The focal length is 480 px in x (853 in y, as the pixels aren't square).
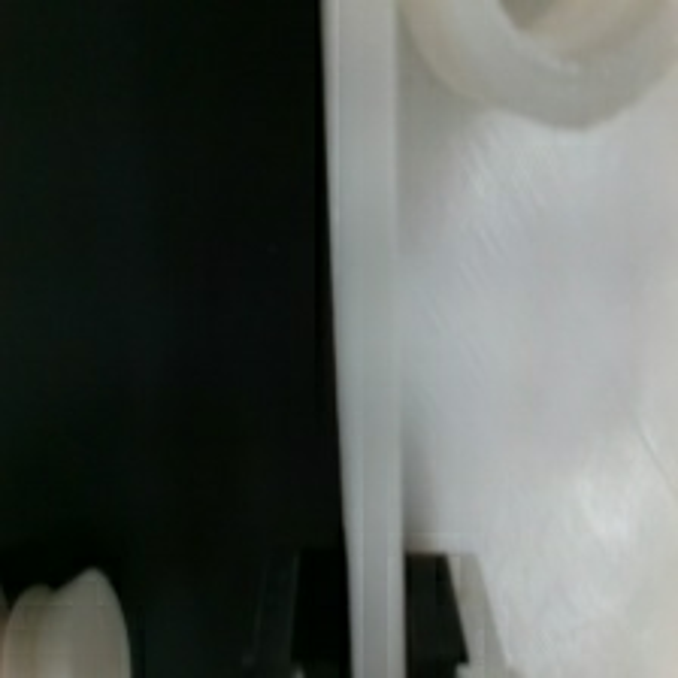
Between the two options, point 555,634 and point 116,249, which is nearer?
point 116,249

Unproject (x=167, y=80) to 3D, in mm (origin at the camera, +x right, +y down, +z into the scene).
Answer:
(-35, -28, 94)

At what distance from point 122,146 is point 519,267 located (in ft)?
0.282

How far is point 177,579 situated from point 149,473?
0.61 inches

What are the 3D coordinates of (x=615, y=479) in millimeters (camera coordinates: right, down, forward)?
(66, 20, 116)

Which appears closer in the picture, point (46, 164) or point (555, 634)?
point (46, 164)

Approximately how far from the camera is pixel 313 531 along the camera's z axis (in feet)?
0.362

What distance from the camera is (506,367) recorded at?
0.112m

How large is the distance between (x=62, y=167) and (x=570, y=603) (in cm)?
12.8

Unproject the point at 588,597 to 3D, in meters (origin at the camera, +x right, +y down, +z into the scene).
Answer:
(0.061, 0.037, 0.119)

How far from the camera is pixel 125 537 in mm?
107

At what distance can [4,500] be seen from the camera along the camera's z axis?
0.341 ft

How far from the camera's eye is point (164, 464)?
105 mm

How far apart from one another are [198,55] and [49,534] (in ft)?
0.221

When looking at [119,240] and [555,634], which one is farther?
[555,634]

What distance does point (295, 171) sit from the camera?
3.87 inches

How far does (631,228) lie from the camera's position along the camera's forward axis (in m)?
0.108

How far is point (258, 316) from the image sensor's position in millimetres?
102

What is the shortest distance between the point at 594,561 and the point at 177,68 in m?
0.115

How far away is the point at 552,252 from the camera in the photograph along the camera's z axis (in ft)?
0.357
